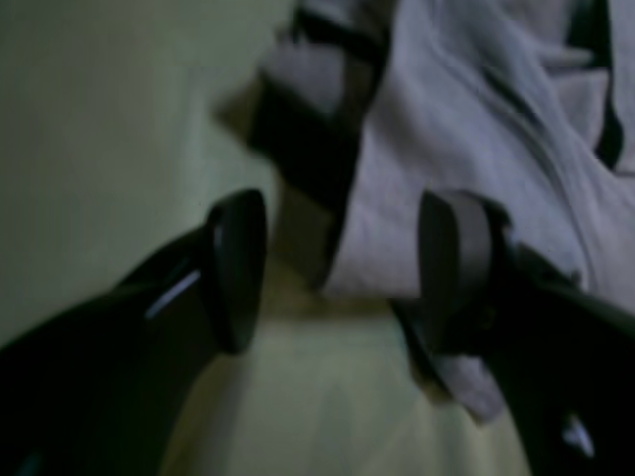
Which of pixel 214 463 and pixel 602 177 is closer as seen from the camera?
pixel 214 463

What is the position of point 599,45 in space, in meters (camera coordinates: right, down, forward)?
(0.168, -0.116, 0.221)

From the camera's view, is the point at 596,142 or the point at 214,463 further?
the point at 596,142

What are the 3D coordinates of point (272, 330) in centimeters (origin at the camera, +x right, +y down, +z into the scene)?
(-2.1, 4.5, 19.2)

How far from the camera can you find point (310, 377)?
0.636 ft

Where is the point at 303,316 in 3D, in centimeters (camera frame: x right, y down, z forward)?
(-0.6, 3.9, 19.5)

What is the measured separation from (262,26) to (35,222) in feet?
0.449

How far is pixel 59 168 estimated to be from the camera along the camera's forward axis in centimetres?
17.6

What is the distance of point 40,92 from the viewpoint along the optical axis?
0.176 metres

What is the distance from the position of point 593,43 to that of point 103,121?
27.2cm

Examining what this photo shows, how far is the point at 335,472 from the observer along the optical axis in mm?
193

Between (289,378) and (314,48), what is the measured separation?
0.163 m

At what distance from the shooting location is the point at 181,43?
0.190 meters

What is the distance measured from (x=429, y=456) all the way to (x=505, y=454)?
4.4 centimetres

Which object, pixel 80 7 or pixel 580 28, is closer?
pixel 80 7

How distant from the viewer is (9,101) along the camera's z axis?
0.174 meters

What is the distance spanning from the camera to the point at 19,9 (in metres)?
0.177

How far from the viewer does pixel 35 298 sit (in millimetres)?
171

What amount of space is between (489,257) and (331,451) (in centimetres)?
15.5

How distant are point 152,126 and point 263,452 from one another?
159 mm

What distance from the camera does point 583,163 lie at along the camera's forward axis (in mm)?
218
